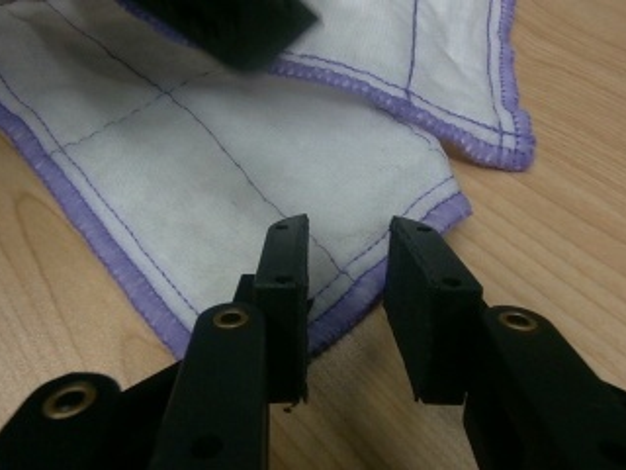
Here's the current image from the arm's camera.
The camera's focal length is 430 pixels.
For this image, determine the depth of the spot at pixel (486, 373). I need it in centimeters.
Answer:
The camera is 6.7 cm from the spot at pixel (486, 373).
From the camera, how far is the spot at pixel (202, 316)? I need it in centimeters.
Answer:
Its depth is about 6.9 cm.
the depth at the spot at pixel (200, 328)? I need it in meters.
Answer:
0.066 m from the camera.
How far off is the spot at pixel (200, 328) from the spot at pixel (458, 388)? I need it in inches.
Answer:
It comes to 1.8 in.
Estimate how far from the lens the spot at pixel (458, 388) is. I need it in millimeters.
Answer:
That's 75 mm.
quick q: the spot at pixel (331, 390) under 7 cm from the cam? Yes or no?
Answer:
No.
